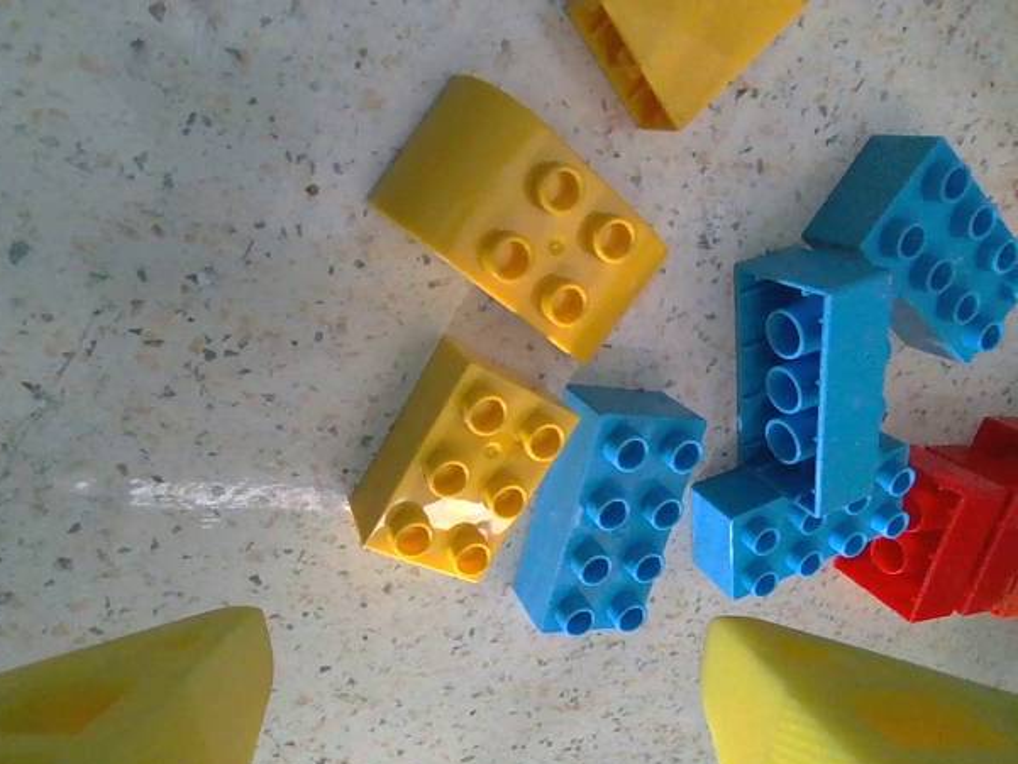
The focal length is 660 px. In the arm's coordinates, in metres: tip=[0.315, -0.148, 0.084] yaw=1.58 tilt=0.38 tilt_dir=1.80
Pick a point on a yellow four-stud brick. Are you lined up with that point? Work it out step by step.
Yellow four-stud brick: pixel (451, 480)
Spot straight below the gripper: (387, 466)
Gap right in the picture: about 0.013 m
Gap up in the picture: about -0.002 m
Picture right, in the arm's axes = (cos(yaw), sin(yaw)) = (cos(1.58), sin(1.58)) = (-0.009, 1.000)
Picture up, in the arm's axes = (-sin(yaw), cos(yaw)) = (-1.000, -0.009)
Move = gap right * picture right + gap up * picture up = 0.013 * (-0.009, 1.000) + (-0.002) * (-1.000, -0.009) = (0.002, 0.013) m
New position = tip + move = (0.315, -0.148) + (0.002, 0.013) = (0.317, -0.135) m
Distance to move = sqrt(0.002^2 + 0.013^2) = 0.013 m
Lined up (within 0.02 m)? 0.013 < 0.02, so yes
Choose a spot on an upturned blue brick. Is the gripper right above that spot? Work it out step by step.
Upturned blue brick: pixel (807, 382)
Spot straight below the gripper: (387, 466)
Gap right in the picture: about 0.106 m
Gap up in the picture: about 0.010 m
Picture right, in the arm's axes = (cos(yaw), sin(yaw)) = (cos(1.58), sin(1.58)) = (-0.009, 1.000)
Picture up, in the arm's axes = (-sin(yaw), cos(yaw)) = (-1.000, -0.009)
Move = gap right * picture right + gap up * picture up = 0.106 * (-0.009, 1.000) + 0.010 * (-1.000, -0.009) = (-0.011, 0.106) m
New position = tip + move = (0.315, -0.148) + (-0.011, 0.106) = (0.304, -0.042) m
Distance to move = sqrt((-0.011)^2 + 0.106^2) = 0.107 m
Lined up (within 0.02 m)? 0.107 >= 0.02, so no
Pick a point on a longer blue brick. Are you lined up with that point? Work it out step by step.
Longer blue brick: pixel (612, 509)
Spot straight below the gripper: (387, 466)
Gap right in the picture: about 0.054 m
Gap up in the picture: about -0.018 m
Picture right, in the arm's axes = (cos(yaw), sin(yaw)) = (cos(1.58), sin(1.58)) = (-0.009, 1.000)
Picture up, in the arm's axes = (-sin(yaw), cos(yaw)) = (-1.000, -0.009)
Move = gap right * picture right + gap up * picture up = 0.054 * (-0.009, 1.000) + (-0.018) * (-1.000, -0.009) = (0.018, 0.054) m
New position = tip + move = (0.315, -0.148) + (0.018, 0.054) = (0.333, -0.094) m
Distance to move = sqrt(0.018^2 + 0.054^2) = 0.057 m
Lined up (within 0.02 m)? 0.057 >= 0.02, so no
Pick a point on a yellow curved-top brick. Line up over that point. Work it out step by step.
Yellow curved-top brick: pixel (519, 212)
Spot straight below the gripper: (387, 466)
Gap right in the picture: about 0.027 m
Gap up in the picture: about 0.053 m
Picture right, in the arm's axes = (cos(yaw), sin(yaw)) = (cos(1.58), sin(1.58)) = (-0.009, 1.000)
Picture up, in the arm's axes = (-sin(yaw), cos(yaw)) = (-1.000, -0.009)
Move = gap right * picture right + gap up * picture up = 0.027 * (-0.009, 1.000) + 0.053 * (-1.000, -0.009) = (-0.053, 0.027) m
New position = tip + move = (0.315, -0.148) + (-0.053, 0.027) = (0.262, -0.121) m
Distance to move = sqrt((-0.053)^2 + 0.027^2) = 0.059 m
Lined up before moving (within 0.02 m)? 0.059 >= 0.02, so no
